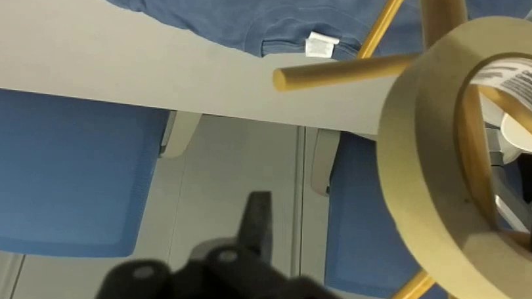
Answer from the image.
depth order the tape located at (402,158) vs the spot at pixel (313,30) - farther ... The spot at pixel (313,30)
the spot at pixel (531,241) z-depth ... 6.0 inches
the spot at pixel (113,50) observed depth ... 24.3 inches
